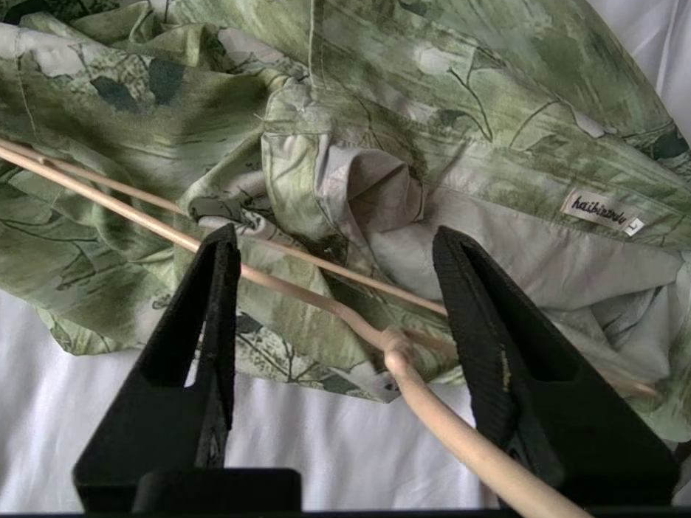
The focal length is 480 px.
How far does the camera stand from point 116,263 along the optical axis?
0.793ft

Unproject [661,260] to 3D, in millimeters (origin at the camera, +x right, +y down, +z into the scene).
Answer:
(208, 1, 330)

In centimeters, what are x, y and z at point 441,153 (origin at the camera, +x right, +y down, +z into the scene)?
(5.3, -5.9, 27.2)

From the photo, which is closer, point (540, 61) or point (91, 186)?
point (91, 186)

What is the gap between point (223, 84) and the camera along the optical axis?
0.722 feet

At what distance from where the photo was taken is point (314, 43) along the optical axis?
0.235m

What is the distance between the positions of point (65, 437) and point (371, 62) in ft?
0.934

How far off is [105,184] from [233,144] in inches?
2.52

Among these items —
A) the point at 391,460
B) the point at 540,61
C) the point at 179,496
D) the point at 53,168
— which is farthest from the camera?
the point at 391,460

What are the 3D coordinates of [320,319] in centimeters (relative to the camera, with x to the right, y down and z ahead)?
(-1.4, 3.1, 24.2)

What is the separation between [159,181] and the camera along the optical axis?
0.228 metres

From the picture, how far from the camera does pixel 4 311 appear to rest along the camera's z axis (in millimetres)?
254

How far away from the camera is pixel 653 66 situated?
318mm

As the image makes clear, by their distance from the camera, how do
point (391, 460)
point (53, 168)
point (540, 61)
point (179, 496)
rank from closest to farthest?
point (179, 496) < point (53, 168) < point (540, 61) < point (391, 460)

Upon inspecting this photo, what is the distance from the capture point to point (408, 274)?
0.906 feet

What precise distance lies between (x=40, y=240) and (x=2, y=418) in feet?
0.413

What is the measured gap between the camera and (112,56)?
0.667ft

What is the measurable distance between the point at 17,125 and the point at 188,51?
8.4 cm

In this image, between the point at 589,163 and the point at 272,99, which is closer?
the point at 272,99

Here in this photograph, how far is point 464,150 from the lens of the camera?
275 mm

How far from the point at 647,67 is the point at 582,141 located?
9.6cm

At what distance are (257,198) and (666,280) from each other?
0.287m

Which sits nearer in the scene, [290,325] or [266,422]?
[290,325]
